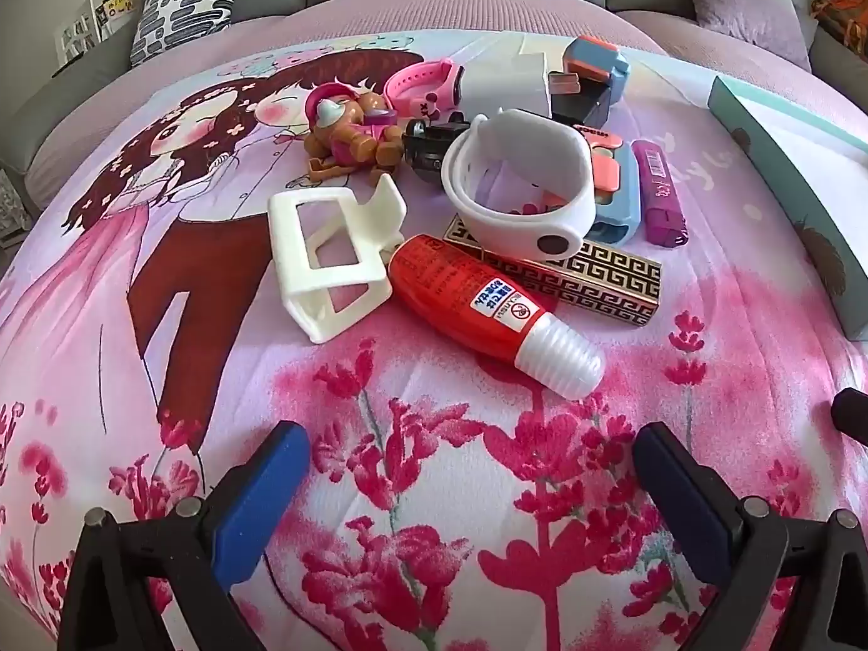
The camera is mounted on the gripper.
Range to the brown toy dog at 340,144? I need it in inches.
6 in
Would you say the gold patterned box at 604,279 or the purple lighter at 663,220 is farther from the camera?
The purple lighter
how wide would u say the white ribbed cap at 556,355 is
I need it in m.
0.02 m
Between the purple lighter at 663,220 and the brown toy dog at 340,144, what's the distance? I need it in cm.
15 cm
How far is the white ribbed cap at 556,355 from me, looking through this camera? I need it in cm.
11 cm
